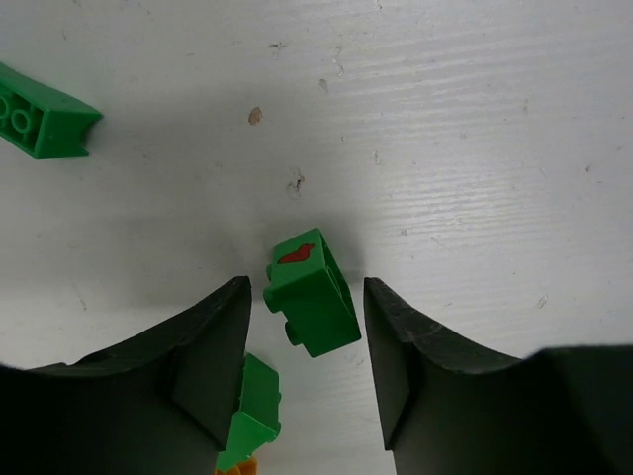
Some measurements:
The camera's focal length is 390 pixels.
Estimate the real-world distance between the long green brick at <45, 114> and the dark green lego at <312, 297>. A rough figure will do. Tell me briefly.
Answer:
Around 4 inches, point to point.
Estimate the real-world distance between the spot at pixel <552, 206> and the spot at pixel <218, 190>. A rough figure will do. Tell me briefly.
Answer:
Around 5 inches, point to point.
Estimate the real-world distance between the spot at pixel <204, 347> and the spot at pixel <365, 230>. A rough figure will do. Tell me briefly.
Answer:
Around 3 inches, point to point.
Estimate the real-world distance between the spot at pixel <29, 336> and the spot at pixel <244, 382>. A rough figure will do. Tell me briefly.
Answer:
Around 4 inches, point to point.
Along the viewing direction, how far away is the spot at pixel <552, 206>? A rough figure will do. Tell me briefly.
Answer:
6 inches, roughly.
